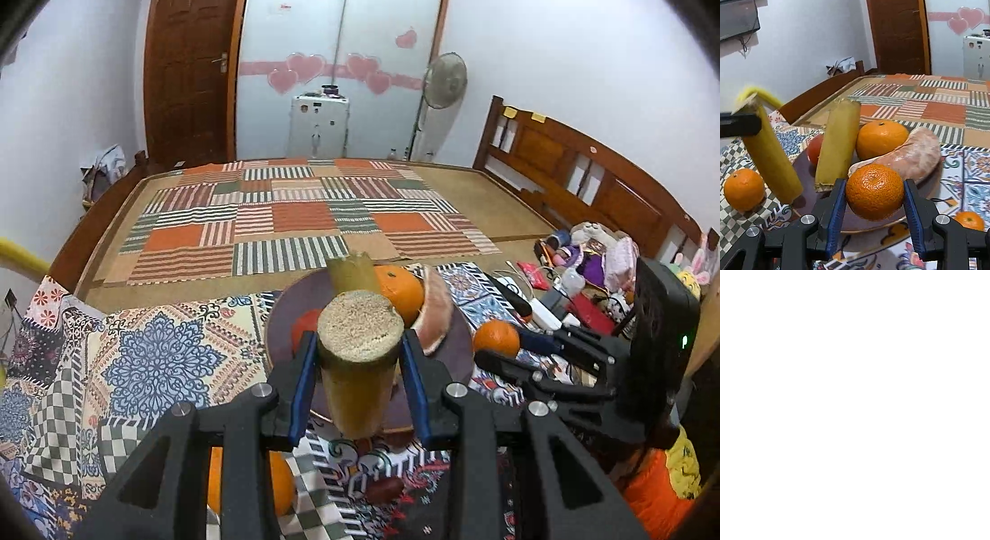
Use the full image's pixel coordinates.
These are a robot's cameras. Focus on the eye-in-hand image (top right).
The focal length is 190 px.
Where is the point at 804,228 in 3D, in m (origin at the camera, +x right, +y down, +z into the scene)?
(-0.023, 0.040, 0.072)

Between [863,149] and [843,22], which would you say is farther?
[843,22]

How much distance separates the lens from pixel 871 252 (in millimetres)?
147

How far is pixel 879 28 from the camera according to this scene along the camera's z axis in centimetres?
246.8

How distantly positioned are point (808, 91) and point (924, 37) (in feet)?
4.79

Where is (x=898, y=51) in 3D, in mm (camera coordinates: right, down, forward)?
(626, -1249, 2529)

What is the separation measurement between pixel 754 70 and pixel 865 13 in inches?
79.46

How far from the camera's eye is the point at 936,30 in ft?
5.33

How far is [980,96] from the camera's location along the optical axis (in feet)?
2.58

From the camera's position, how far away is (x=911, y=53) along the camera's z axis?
2430 mm

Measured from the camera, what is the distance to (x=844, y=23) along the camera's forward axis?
2.14 m

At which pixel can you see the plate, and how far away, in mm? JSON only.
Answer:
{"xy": [806, 164], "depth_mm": 260}

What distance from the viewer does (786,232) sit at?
0.07 meters

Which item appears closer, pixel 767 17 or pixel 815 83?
pixel 767 17

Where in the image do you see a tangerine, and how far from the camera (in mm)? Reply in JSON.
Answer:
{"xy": [874, 192], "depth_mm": 101}

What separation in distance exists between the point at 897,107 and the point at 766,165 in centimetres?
75.5

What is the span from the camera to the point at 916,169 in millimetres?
178

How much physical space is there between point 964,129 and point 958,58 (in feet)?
4.94
